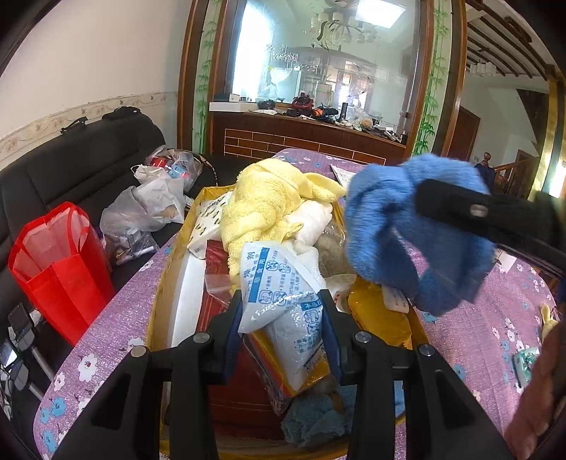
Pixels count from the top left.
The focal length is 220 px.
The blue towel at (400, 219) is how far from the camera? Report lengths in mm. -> 111 mm
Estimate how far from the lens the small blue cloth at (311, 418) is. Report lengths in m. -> 0.087 m
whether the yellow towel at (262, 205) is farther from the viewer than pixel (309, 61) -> No
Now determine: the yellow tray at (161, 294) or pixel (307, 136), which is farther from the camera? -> Pixel (307, 136)
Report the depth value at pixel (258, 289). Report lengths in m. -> 0.099 m
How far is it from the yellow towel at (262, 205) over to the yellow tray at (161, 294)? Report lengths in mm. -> 107 mm
